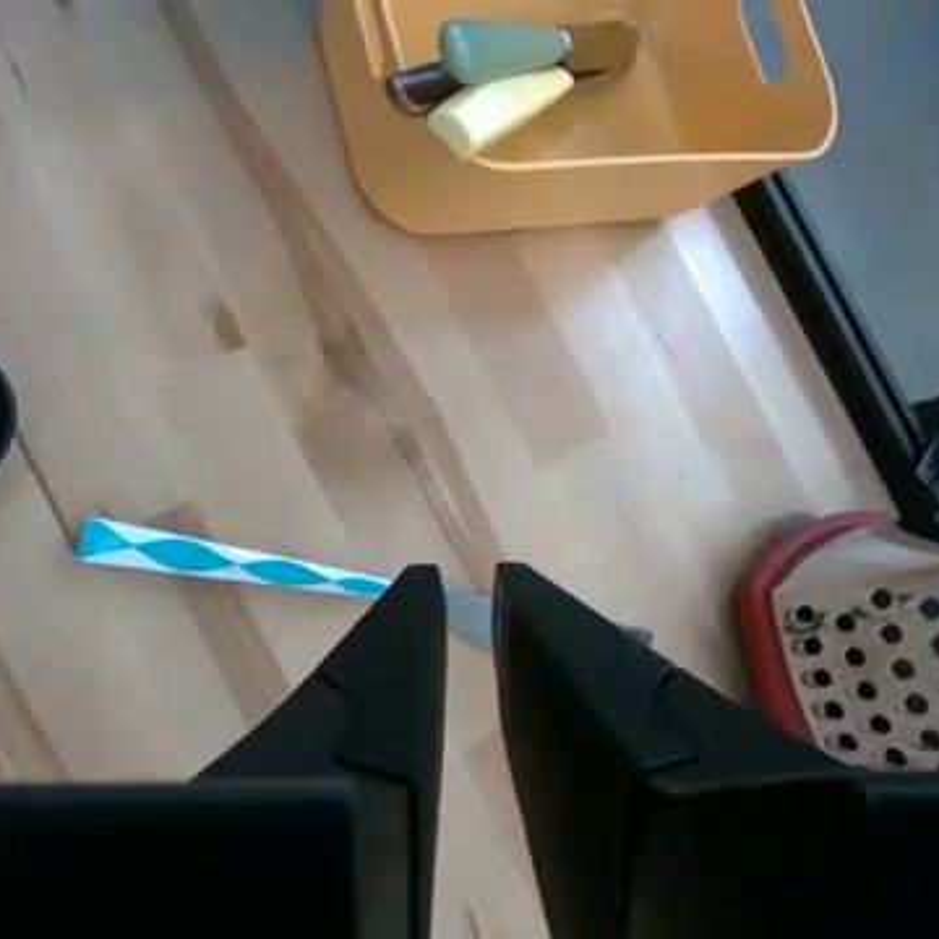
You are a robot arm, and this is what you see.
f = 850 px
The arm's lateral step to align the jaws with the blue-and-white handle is 104 mm left.
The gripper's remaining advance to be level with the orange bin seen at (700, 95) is 345 mm.
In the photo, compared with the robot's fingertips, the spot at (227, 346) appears higher.
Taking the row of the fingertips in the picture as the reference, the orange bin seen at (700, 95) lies above it.
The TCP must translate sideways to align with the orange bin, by 131 mm right.
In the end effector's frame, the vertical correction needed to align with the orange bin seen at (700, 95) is 78 mm up.
